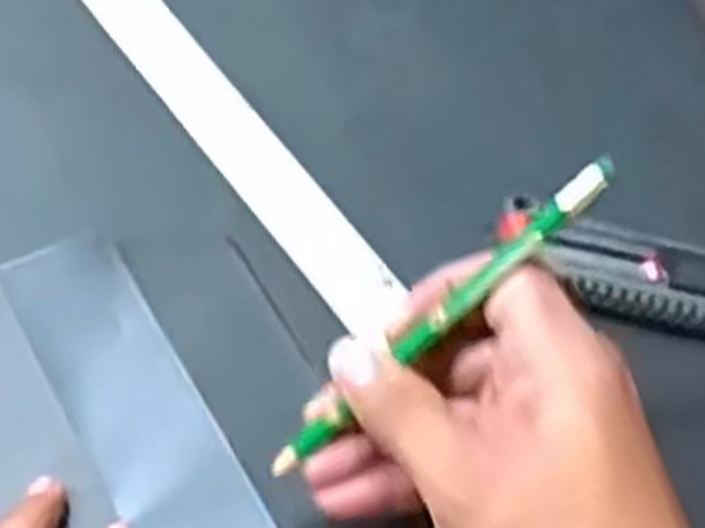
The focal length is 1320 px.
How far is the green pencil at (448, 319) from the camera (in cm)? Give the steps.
Edges: (271, 472), (612, 159)
Physical size across the view ≈ 14.2 cm
Apparent size = √((612 − 271)² + (472 − 159)²) = 463 px
Distance = focal length × physical size / apparent size = 1320 × 14.2 / 463 = 40.5 cm
